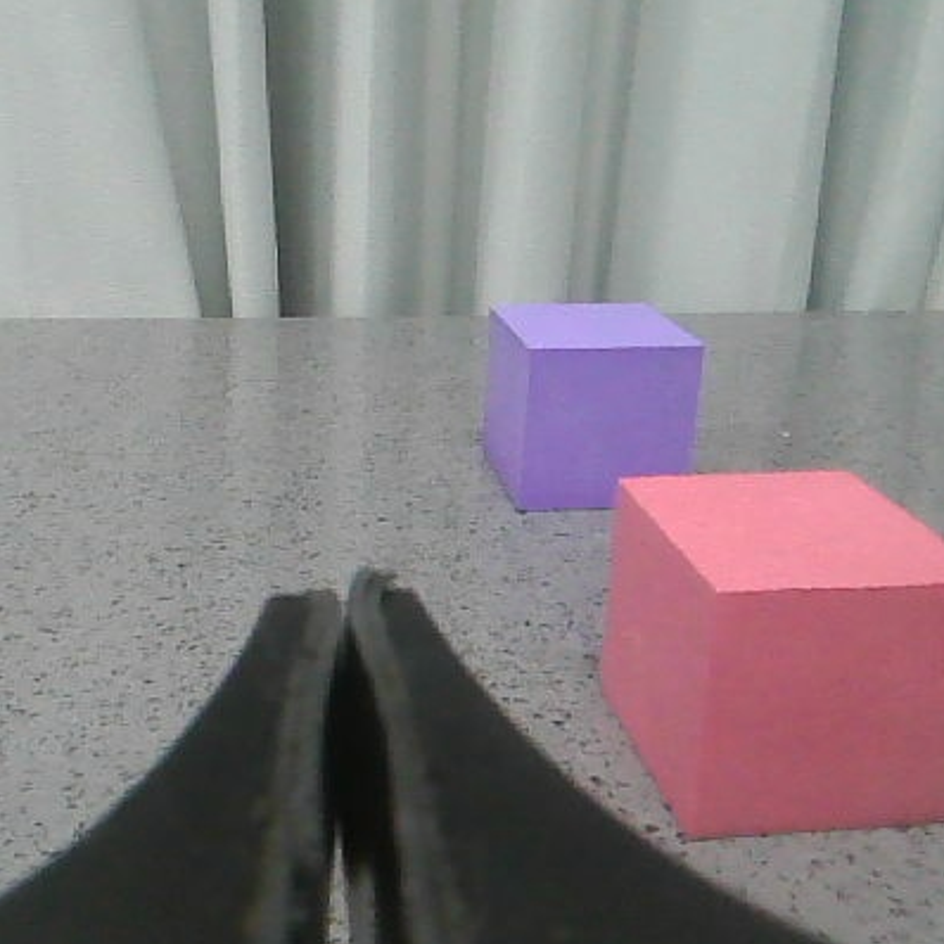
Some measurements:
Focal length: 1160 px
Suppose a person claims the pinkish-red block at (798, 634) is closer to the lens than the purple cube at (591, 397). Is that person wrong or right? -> Right
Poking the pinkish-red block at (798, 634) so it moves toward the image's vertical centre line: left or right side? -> Right
